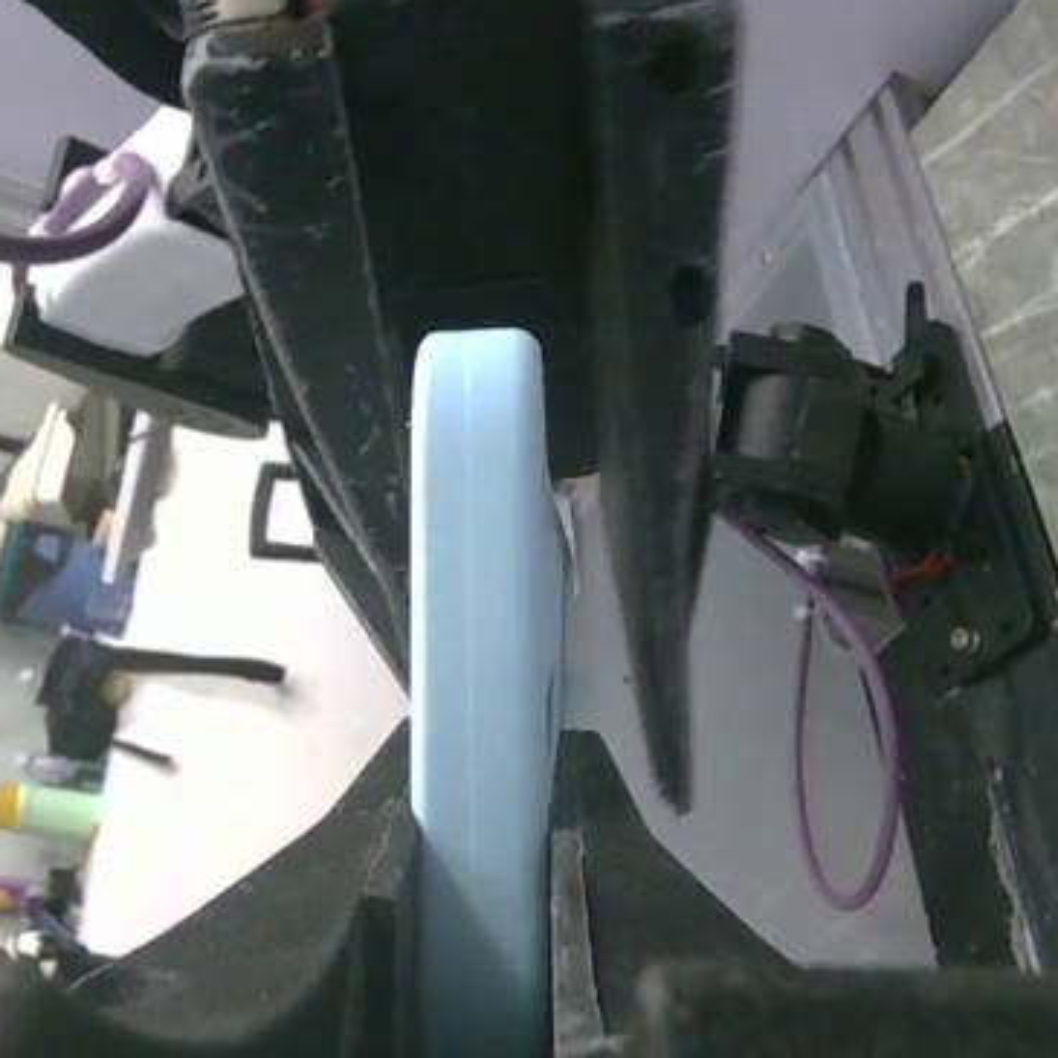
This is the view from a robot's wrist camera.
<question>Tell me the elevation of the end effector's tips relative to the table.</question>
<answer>35.8cm.</answer>
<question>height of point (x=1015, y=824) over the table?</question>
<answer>0.0cm.</answer>
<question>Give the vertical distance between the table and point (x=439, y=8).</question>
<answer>38.1cm.</answer>
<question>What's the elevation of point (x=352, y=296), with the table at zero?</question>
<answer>37.8cm.</answer>
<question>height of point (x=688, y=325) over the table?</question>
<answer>33.1cm.</answer>
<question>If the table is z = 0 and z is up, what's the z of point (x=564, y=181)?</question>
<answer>35.4cm.</answer>
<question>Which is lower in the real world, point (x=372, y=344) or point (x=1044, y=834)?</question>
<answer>Point (x=1044, y=834).</answer>
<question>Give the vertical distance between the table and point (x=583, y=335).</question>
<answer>34.2cm.</answer>
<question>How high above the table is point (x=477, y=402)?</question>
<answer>38.5cm.</answer>
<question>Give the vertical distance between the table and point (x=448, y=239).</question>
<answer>36.7cm.</answer>
